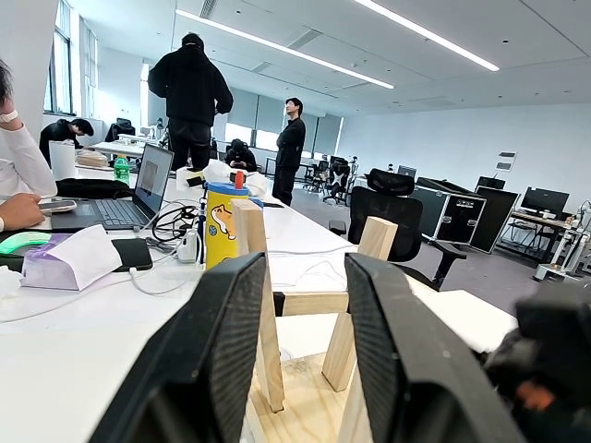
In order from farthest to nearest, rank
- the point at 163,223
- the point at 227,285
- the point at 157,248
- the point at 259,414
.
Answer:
the point at 163,223 → the point at 157,248 → the point at 259,414 → the point at 227,285

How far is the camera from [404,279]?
74mm

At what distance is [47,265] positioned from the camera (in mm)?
473

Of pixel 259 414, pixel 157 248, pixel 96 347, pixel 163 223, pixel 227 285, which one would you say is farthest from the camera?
pixel 163 223

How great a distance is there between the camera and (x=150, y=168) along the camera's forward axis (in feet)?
3.236

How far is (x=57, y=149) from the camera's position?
1147 millimetres

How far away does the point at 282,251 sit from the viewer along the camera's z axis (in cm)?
86.5

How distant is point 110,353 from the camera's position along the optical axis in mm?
378

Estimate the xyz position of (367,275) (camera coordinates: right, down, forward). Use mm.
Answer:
(18, 9, 75)

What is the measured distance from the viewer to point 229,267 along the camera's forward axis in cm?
7.8

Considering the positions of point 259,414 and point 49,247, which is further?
point 49,247

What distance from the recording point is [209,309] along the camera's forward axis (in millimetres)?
63

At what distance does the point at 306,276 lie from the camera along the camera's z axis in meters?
0.721

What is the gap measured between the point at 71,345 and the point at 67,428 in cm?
13.8

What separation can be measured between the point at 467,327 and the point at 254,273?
663mm

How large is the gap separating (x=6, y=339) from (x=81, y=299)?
119 millimetres

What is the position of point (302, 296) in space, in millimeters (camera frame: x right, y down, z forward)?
(1, 52, 265)

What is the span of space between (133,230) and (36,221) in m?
0.223

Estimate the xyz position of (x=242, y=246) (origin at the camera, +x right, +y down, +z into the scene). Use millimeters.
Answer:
(-49, 4, 231)

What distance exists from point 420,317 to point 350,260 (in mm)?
33

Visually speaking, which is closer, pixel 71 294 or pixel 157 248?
pixel 71 294

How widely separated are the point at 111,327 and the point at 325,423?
1.139ft
